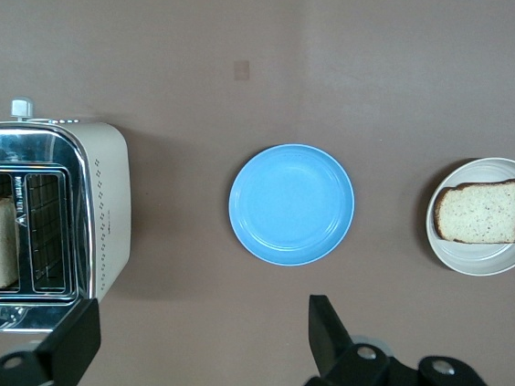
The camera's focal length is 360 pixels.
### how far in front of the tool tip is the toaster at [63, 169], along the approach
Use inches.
8.8 inches

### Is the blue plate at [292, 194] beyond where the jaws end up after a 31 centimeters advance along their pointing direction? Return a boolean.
True

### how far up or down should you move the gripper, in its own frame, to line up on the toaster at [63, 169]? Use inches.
Up: 1.8 inches

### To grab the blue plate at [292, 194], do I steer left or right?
Right

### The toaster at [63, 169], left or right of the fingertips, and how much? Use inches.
Left: 6.7 inches

